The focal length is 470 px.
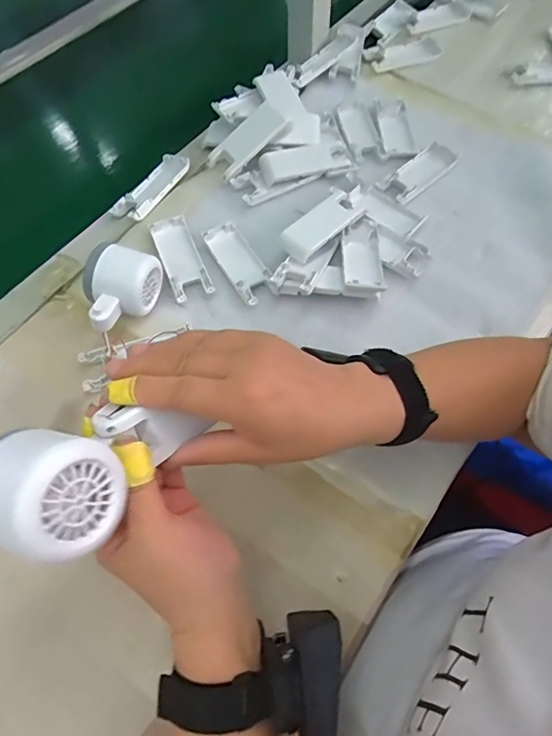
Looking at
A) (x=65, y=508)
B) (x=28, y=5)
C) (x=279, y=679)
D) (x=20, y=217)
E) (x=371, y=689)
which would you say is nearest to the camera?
(x=65, y=508)

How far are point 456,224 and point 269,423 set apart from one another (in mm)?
374

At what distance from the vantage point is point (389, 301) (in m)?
0.463

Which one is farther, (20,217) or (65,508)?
(20,217)

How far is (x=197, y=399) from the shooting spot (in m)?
0.254

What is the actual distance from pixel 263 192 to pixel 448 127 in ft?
0.791

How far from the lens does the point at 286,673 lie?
25.5 centimetres

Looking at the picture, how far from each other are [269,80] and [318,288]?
0.278 m

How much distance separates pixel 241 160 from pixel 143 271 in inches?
7.62

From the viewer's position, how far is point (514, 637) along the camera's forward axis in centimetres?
25.5

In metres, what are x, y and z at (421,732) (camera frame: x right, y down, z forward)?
(0.078, 0.194, 0.251)

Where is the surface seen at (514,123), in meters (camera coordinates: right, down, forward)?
(0.303, -0.310, 0.598)

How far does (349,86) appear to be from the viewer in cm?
59.1

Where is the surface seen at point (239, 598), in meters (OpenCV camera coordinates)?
(-0.022, 0.140, 0.286)

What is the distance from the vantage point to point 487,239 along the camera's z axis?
49.1 cm

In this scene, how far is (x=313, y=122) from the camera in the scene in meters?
0.539

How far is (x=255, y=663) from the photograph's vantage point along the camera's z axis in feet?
0.883

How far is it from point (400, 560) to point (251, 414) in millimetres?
202

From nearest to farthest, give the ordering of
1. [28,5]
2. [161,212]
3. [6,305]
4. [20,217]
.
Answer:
1. [6,305]
2. [161,212]
3. [20,217]
4. [28,5]

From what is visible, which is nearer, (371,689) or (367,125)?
(371,689)

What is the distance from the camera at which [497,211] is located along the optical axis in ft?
1.691

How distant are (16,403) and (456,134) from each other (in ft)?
1.803
